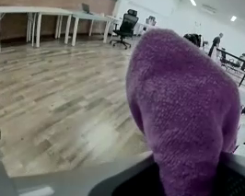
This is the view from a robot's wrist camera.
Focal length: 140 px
When you look at this picture and think about how far things are from the camera, which would you say is nearer, the spot at pixel [218, 4] or the spot at pixel [87, 142]? spot at pixel [87, 142]
Range to the spot at pixel [145, 148], in m? No need to be exact. Digits only. 1.4
What's the depth of the spot at pixel [89, 13] in this frame, in m? No need to be exact. Digits only. 3.7
How far is the spot at pixel [110, 39] from where the picture was taken, in m? No need to be exact. Digits only. 4.9
